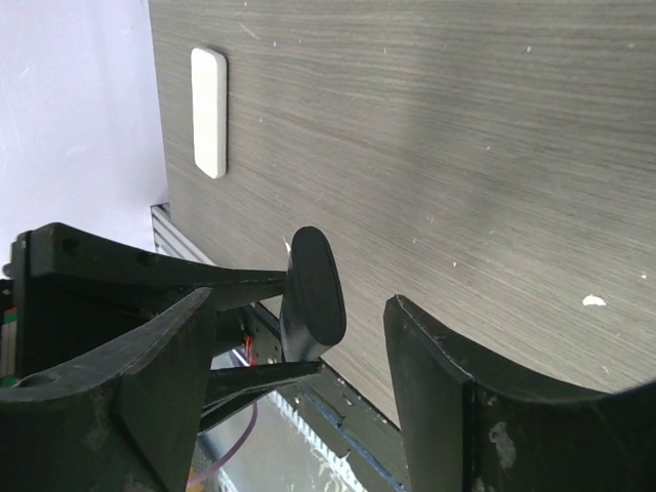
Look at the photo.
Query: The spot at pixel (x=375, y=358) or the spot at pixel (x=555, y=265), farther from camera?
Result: the spot at pixel (x=375, y=358)
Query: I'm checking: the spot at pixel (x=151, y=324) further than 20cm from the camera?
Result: no
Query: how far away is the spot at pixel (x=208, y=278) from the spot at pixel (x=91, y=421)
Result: 14.8cm
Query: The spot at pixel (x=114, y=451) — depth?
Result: 6.7cm
